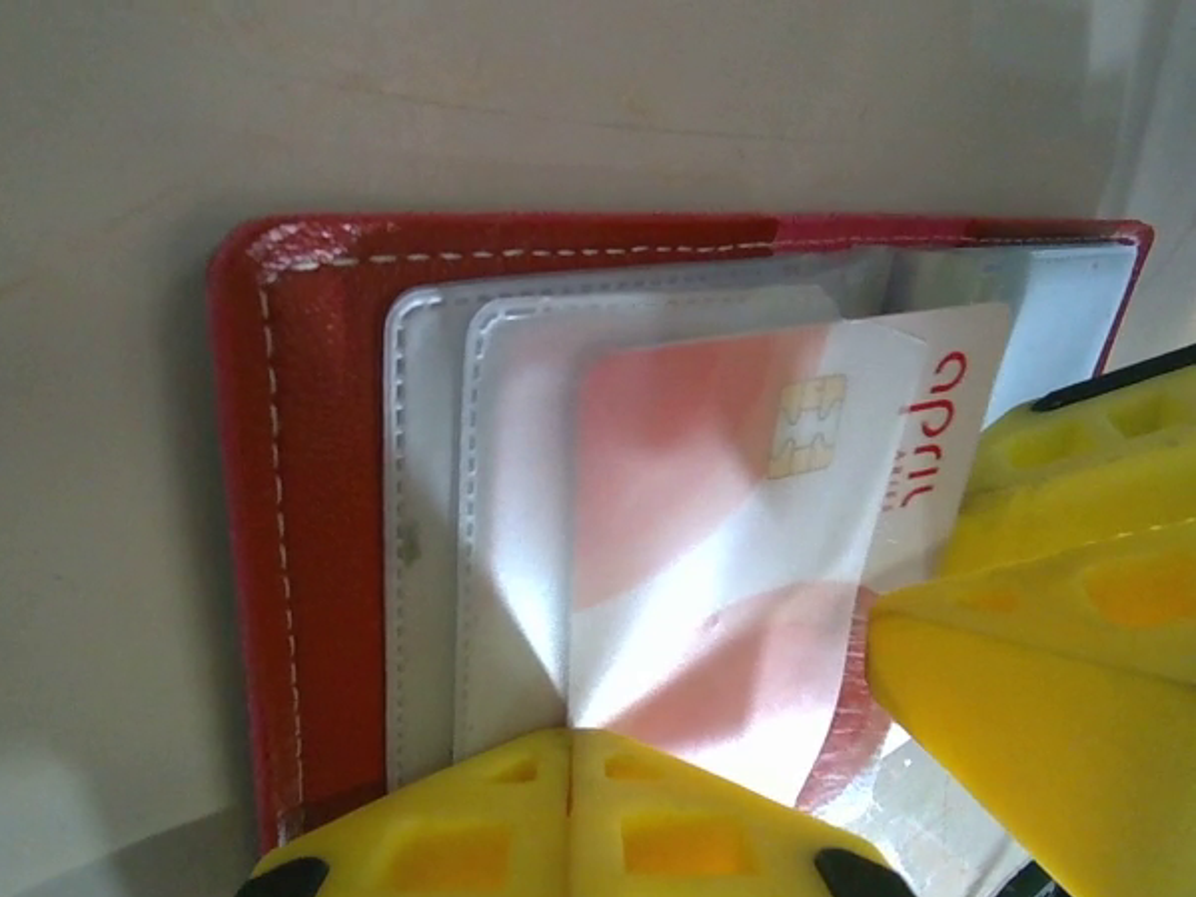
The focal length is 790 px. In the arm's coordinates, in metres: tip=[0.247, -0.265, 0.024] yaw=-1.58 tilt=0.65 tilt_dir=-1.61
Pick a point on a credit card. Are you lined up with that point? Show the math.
Credit card: pixel (717, 542)
Going straight down, the gripper lands at: (533, 733)
Error right in the image ~ 0.019 m
Error up in the image ~ 0.026 m
Image right, in the arm's axes = (cos(yaw), sin(yaw)) = (cos(-1.58), sin(-1.58)) = (-0.009, -1.000)
Image up, in the arm's axes = (-sin(yaw), cos(yaw)) = (1.000, -0.009)
Move = error right * image right + error up * image up = 0.019 * (-0.009, -1.000) + 0.026 * (1.000, -0.009) = (0.026, -0.019) m
Goal = tip + move = (0.247, -0.265) + (0.026, -0.019) = (0.273, -0.284) m
Distance to move = sqrt(0.026**2 + (-0.019)**2) = 0.032 m
Lined up (within 0.02 m)? 0.032 >= 0.02, so no
